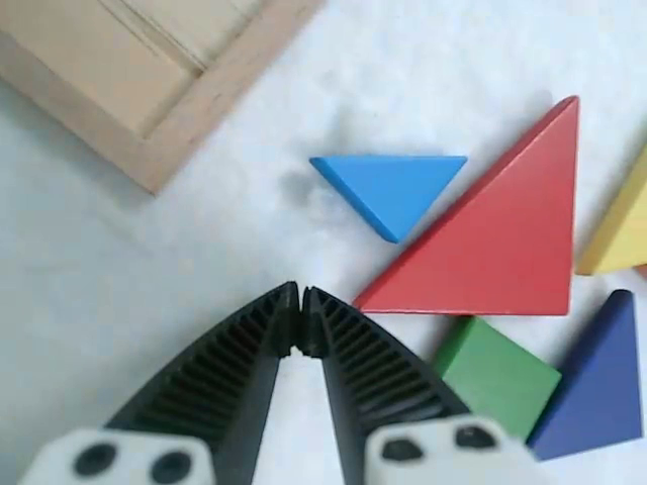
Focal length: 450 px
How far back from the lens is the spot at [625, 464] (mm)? Roughly 154mm from the viewpoint.
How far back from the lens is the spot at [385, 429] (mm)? Roughly 77mm from the viewpoint.
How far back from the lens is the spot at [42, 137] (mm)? Roughly 121mm from the viewpoint.
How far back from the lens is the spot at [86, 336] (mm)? Roughly 123mm from the viewpoint.
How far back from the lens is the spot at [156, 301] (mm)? Roughly 126mm from the viewpoint.
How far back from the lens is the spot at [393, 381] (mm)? Roughly 91mm from the viewpoint.
